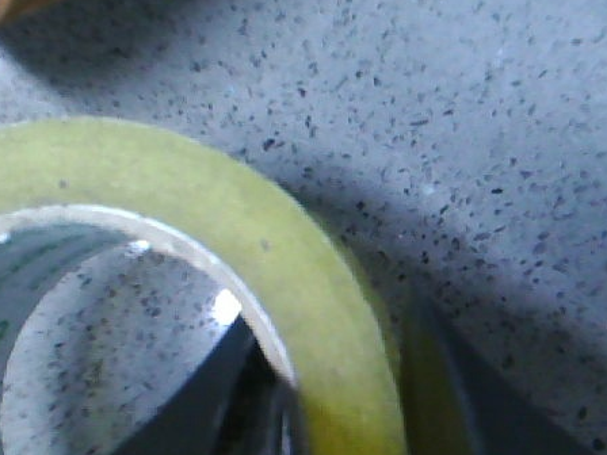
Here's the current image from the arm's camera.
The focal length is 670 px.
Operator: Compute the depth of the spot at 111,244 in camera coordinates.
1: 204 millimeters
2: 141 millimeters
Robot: 2: 141 millimeters
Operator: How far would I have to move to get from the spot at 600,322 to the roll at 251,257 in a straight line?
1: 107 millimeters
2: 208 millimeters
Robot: 1: 107 millimeters
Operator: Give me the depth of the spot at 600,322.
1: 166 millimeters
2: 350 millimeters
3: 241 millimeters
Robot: 1: 166 millimeters
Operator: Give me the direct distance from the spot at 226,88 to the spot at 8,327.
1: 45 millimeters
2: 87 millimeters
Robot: 2: 87 millimeters
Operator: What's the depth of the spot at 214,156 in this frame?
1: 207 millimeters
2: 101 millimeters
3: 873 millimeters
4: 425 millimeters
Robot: 2: 101 millimeters
